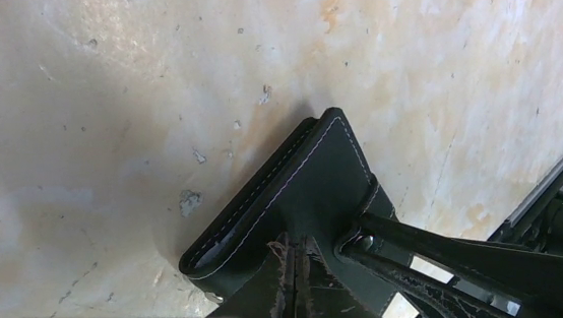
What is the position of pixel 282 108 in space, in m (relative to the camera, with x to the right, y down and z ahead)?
(0.000, -0.018, 0.156)

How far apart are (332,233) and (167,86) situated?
8.4cm

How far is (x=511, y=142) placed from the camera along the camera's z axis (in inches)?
12.79

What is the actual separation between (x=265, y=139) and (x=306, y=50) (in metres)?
0.035

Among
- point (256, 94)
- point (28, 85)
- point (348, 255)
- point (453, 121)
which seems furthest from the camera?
point (453, 121)

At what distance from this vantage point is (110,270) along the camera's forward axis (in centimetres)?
12.5

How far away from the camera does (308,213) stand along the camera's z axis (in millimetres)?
157

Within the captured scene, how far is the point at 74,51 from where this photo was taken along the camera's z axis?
0.106 metres

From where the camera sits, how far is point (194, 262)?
0.138m

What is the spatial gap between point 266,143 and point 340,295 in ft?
0.239

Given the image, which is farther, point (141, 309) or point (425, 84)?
point (425, 84)

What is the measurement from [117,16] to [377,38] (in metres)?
0.108

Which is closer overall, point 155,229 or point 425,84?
point 155,229

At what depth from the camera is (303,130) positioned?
0.161 metres

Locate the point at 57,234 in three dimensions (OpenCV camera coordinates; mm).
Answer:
(-57, 19, 113)

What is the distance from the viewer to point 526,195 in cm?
38.9

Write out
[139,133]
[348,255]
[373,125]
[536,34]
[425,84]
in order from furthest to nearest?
[536,34], [425,84], [373,125], [348,255], [139,133]

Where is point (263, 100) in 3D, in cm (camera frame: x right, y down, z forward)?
(-0.6, -1.9, 14.9)

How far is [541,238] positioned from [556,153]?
0.280 feet

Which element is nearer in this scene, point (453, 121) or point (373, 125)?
point (373, 125)

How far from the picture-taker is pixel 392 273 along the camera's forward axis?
155 millimetres

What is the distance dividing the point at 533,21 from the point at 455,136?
0.107 m

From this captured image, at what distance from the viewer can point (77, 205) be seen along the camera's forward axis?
0.115 metres
